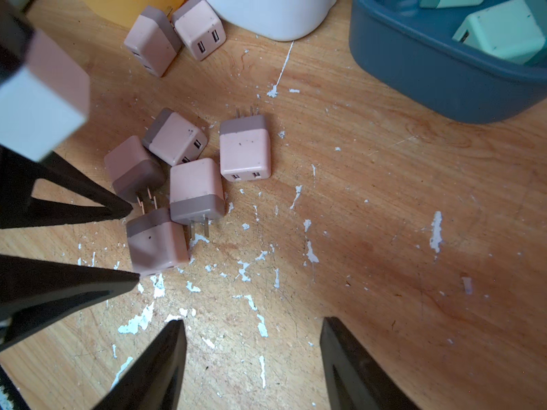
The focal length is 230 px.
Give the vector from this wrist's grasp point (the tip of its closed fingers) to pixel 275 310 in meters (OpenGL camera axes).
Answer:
(0.009, -0.028, -0.085)

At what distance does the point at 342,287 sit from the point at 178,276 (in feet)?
0.442

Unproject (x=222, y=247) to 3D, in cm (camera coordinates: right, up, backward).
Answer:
(-4.5, -3.4, -19.7)

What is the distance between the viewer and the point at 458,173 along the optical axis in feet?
0.609

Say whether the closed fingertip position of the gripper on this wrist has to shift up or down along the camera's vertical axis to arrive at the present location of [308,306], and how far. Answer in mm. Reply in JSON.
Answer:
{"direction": "down", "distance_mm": 23}

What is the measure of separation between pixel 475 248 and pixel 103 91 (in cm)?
38.7

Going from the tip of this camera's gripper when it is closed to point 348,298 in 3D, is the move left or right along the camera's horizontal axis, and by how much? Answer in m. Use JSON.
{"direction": "right", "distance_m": 0.063}

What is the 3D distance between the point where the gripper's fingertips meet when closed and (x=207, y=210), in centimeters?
10.4

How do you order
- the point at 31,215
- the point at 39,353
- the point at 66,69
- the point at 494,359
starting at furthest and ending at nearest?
the point at 39,353 → the point at 494,359 → the point at 31,215 → the point at 66,69

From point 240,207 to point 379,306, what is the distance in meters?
0.127

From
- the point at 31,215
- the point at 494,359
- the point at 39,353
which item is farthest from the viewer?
the point at 39,353

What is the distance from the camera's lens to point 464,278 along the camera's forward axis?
0.171 m

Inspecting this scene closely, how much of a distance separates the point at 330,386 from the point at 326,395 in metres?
0.092

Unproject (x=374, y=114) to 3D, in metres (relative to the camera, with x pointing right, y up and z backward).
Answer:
(0.085, 0.073, -0.204)

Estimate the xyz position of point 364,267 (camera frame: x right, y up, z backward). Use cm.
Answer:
(6.7, -4.3, -18.0)

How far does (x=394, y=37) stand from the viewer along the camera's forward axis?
156mm

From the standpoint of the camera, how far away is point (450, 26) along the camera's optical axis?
0.209 metres

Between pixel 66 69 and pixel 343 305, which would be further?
pixel 343 305

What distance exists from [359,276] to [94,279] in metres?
0.174

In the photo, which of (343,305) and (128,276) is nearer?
(128,276)

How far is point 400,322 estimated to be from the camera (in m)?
0.170

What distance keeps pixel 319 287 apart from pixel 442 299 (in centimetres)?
8.0

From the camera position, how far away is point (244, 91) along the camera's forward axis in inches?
8.97

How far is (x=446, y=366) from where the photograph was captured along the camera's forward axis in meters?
0.162

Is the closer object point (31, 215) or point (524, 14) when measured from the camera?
point (31, 215)

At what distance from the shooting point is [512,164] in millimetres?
182

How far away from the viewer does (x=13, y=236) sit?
9.03 inches
